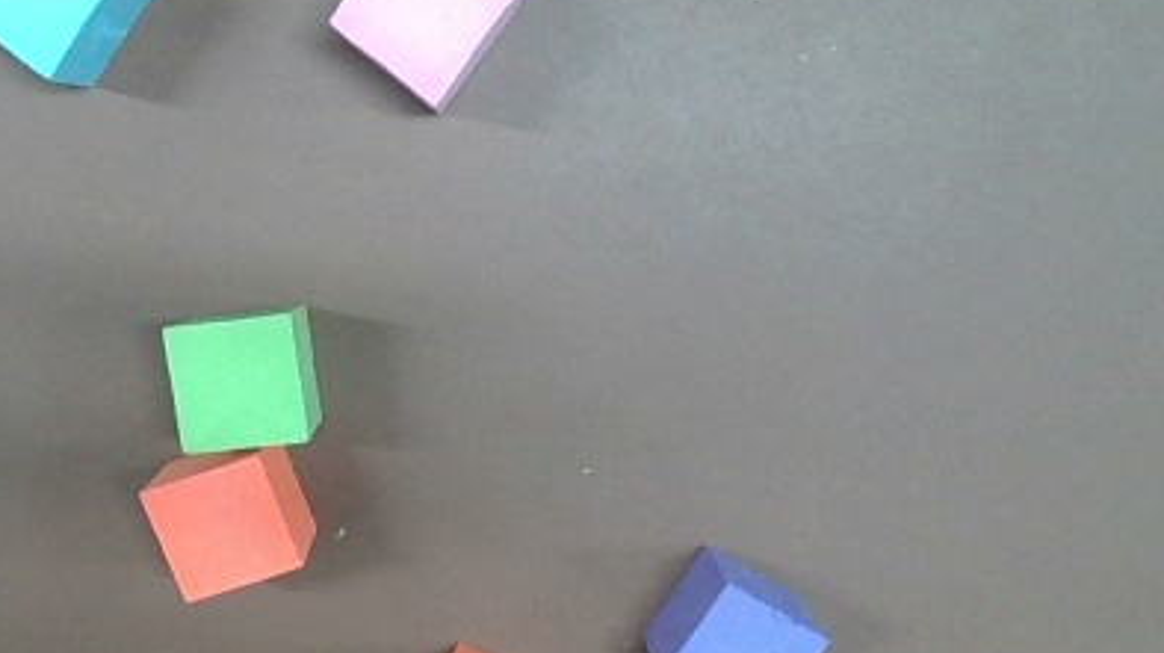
Discarding the one that sits higher in the picture, which of the pink block at x=426, y=1 or the orange block at x=228, y=515 is kept? Answer in JSON.
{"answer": "the orange block"}
To wedge a folded napkin into the gap between the pink block at x=426, y=1 and the orange block at x=228, y=515, which side of the orange block at x=228, y=515 should it go against, from the camera's view: right or left? Answer in JSON.
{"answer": "right"}
Which half of the photo could be discarded by mistake without losing the green block at x=243, y=376, right or left? Answer in JSON.
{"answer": "right"}
Is the list [the orange block at x=228, y=515, the pink block at x=426, y=1] already sorted by image x from largest to smallest, with x growing rightward? Answer in JSON.
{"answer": "no"}
